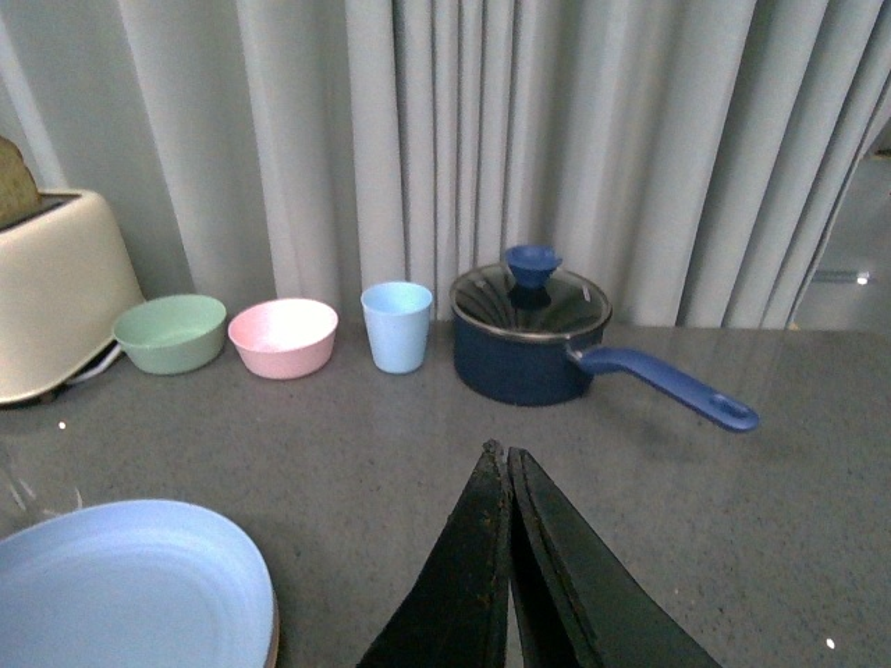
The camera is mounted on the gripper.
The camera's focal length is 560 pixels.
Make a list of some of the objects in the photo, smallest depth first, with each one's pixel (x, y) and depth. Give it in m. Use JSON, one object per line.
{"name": "light blue plate", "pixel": [158, 583], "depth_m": 0.370}
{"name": "clear glass", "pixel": [35, 487], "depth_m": 0.464}
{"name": "dark blue saucepan", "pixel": [517, 363], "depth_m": 0.541}
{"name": "cream toaster", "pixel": [67, 274], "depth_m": 0.579}
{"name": "light blue cup", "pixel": [396, 343], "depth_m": 0.592}
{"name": "bread slice", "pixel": [20, 196], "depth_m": 0.598}
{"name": "gray curtain", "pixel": [694, 160], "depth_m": 0.599}
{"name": "pink bowl", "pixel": [277, 338], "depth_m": 0.663}
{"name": "green bowl", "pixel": [166, 334], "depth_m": 0.664}

